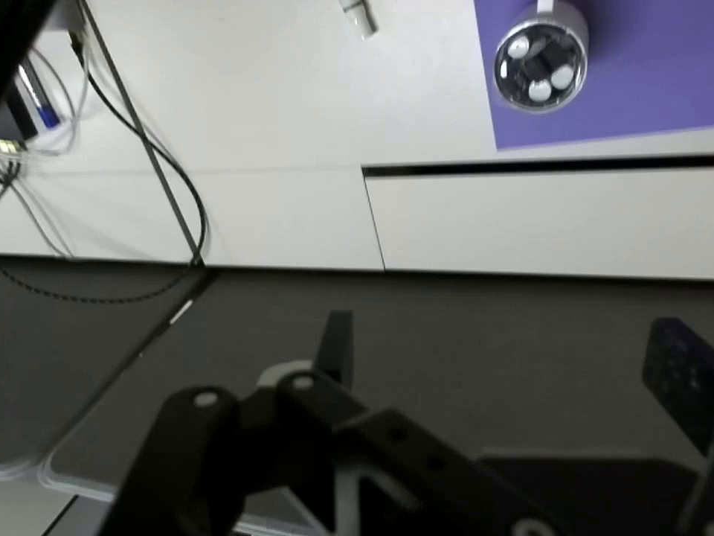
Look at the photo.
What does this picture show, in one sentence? It shows a view past a black gripper towards a white work surface with a purple sheet, a round container and some loose cables.
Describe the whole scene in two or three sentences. A dark robotic gripper hangs over a workspace with white surfaces at the top and dark grey surfaces below. A round, light-coloured container with white and dark pieces inside rests on a purple sheet at the upper right. Cables and a few small items are gathered at the left.
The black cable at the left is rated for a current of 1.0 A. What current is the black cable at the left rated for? 1.0 A
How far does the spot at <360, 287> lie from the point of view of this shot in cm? 84.2 centimetres.
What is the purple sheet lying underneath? A round container
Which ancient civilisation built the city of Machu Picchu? The Inca
